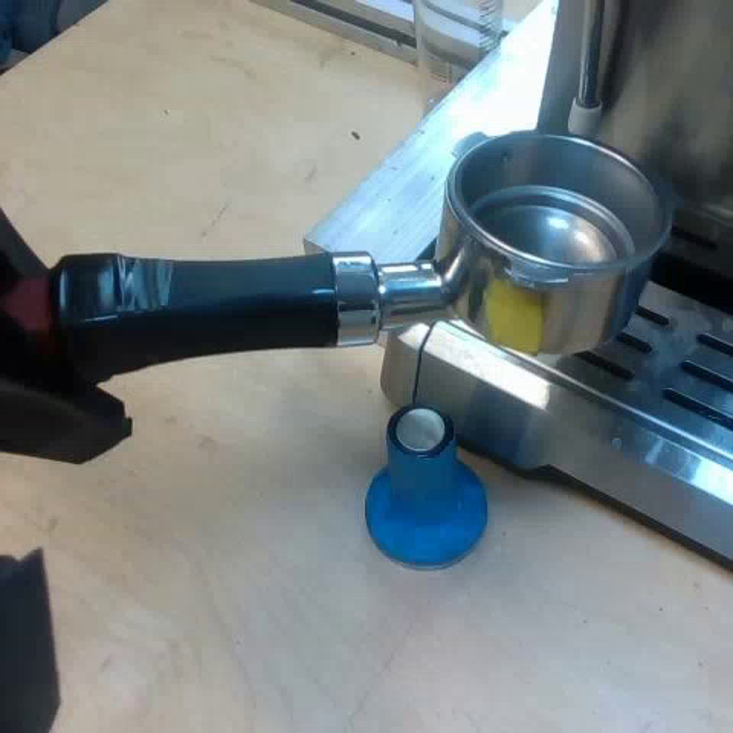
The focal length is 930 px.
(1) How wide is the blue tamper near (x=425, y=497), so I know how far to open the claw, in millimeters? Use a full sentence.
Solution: Measured across, the blue tamper near (x=425, y=497) comes to 48 mm.
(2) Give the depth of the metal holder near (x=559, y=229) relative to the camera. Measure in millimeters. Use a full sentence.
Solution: The metal holder near (x=559, y=229) is at a depth of 274 mm.
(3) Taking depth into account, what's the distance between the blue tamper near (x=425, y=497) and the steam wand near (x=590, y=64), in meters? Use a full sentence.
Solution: Measured in 3D, the distance from the blue tamper near (x=425, y=497) to the steam wand near (x=590, y=64) is 0.189 m.
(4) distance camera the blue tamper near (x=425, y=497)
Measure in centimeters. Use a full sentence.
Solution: The blue tamper near (x=425, y=497) sits 35.3 cm from the camera.
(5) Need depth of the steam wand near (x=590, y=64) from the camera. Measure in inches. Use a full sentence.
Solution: In camera coordinates, the steam wand near (x=590, y=64) has a depth of 15.1 in.
